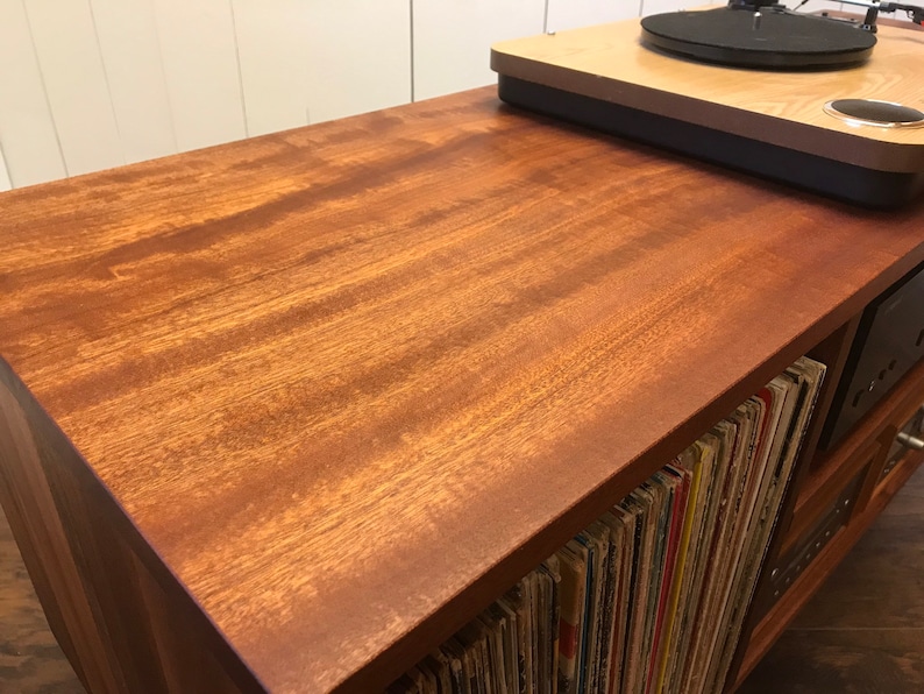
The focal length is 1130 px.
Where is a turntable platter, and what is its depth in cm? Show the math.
Location: (758, 37)
Edges: (641, 28), (874, 44)
Size in the image = √((874 − 641)² + (44 − 28)²) = 234 px
Real size ≈ 22.3 cm
Depth = focal length × real size ÷ size in the image = 1130 × 22.3 ÷ 234 = 107.7 cm
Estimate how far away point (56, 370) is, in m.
0.735
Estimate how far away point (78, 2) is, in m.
1.417
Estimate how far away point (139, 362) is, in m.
0.743
